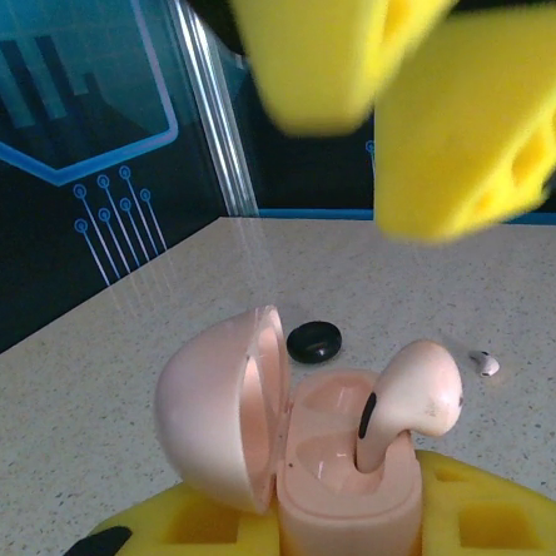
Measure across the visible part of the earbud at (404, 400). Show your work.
Physical size ≈ 1.7 cm
Edges: (360, 424), (458, 372)
Apparent size = √((458 - 360)² + (424 - 372)²) = 111 px
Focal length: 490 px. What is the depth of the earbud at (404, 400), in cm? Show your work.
Distance from the camera = focal length · physical size / apparent size = 490 · 1.7 / 111 = 7.5 cm
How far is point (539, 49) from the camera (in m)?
0.090
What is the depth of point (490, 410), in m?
0.343
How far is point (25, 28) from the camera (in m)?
0.535
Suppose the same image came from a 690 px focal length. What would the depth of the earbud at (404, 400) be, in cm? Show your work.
Distance from the camera = focal length · physical size / apparent size = 690 · 1.7 / 111 = 10.6 cm
